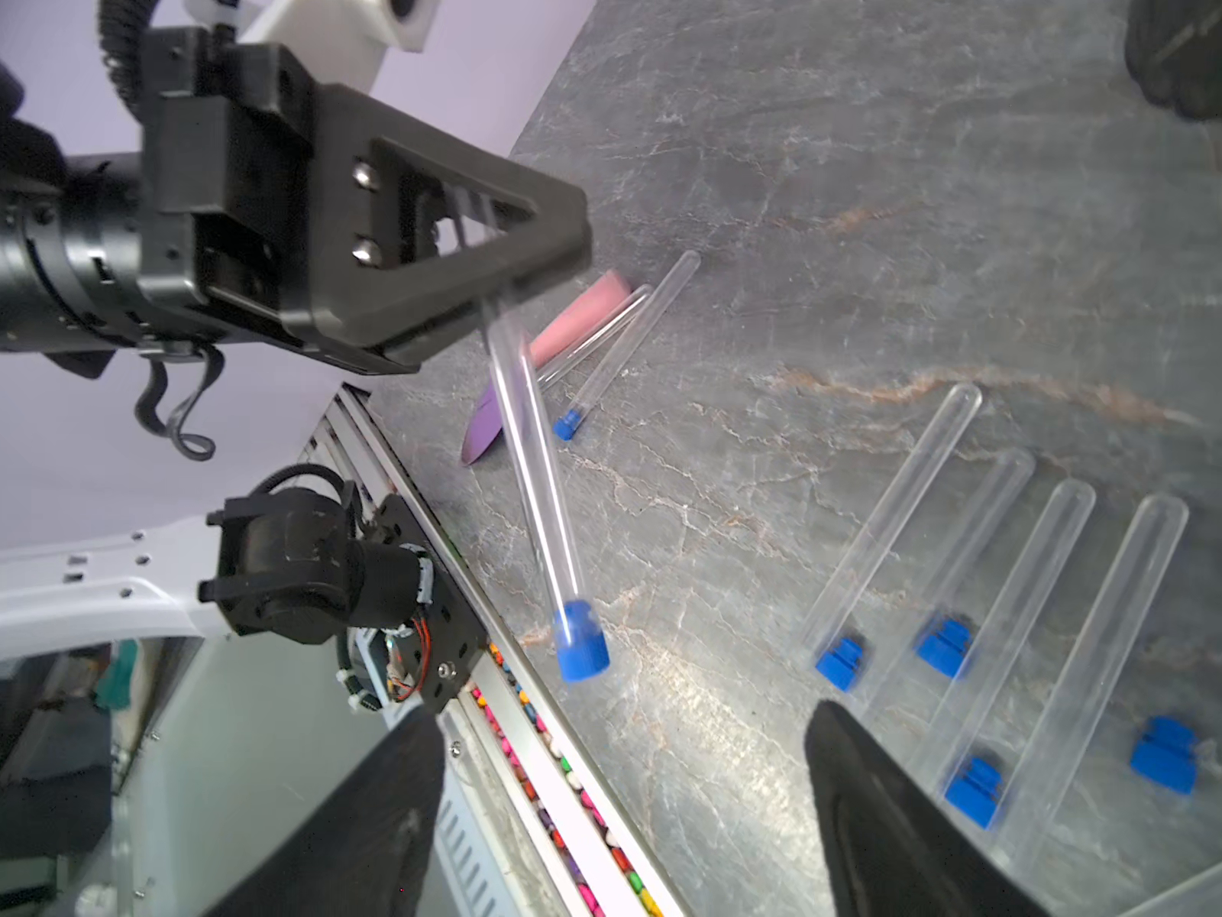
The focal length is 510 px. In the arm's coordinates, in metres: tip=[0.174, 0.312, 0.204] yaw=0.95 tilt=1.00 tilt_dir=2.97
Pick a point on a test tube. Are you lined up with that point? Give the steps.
Test tube: pixel (864, 555)
Where the gripper would land if lowered vertically: (852, 703)
Error right in the image ~ 0.017 m
Error up in the image ~ 0.062 m
Image right, in the arm's axes = (cos(yaw), sin(yaw)) = (cos(0.95), sin(0.95)) = (0.582, 0.813)
Image up, in the arm's axes = (-sin(yaw), cos(yaw)) = (-0.813, 0.582)
Move = error right * image right + error up * image up = 0.017 * (0.582, 0.813) + 0.062 * (-0.813, 0.582) = (-0.041, 0.050) m
New position = tip + move = (0.174, 0.312) + (-0.041, 0.050) = (0.133, 0.362) m
Distance to move = sqrt((-0.041)**2 + 0.050**2) = 0.065 m
Lined up (within 0.02 m)? 0.065 >= 0.02, so no
